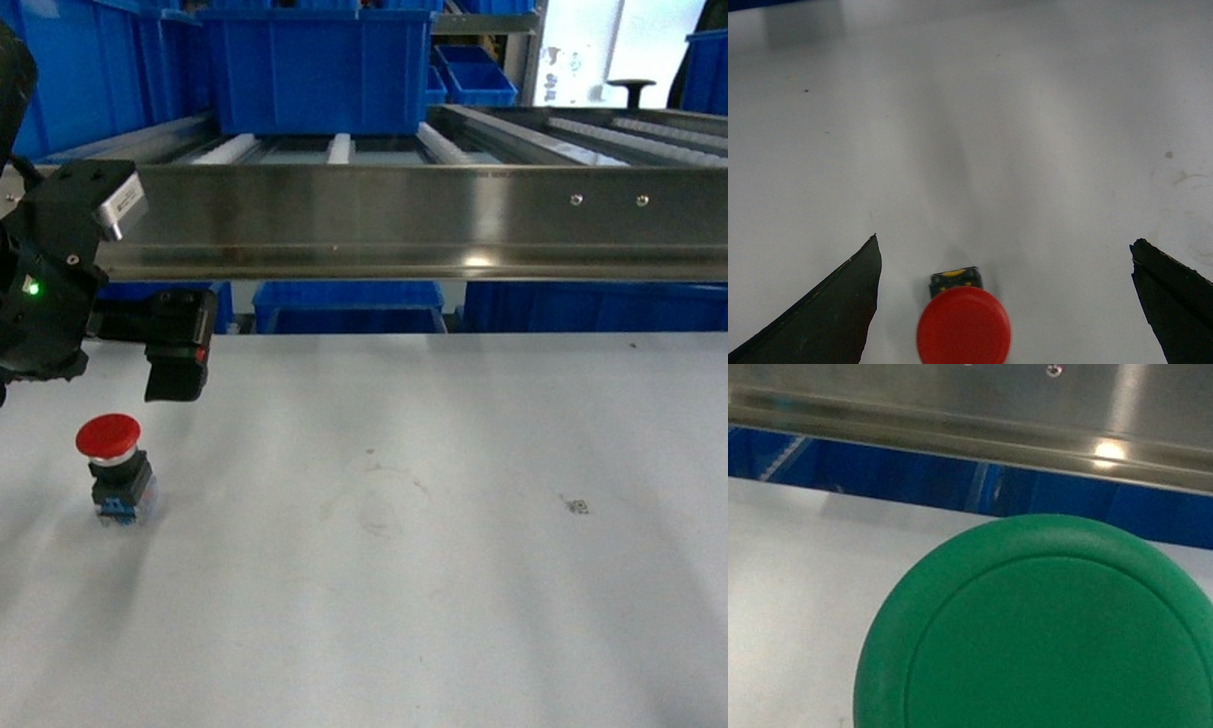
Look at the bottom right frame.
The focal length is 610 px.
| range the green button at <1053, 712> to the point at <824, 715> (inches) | 13.0 |
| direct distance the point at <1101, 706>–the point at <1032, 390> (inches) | 14.5 |
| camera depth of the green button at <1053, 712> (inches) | 2.4 |
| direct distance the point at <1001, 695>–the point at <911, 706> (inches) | 0.4 |
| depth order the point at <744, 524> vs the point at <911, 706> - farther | point at <744, 524> |
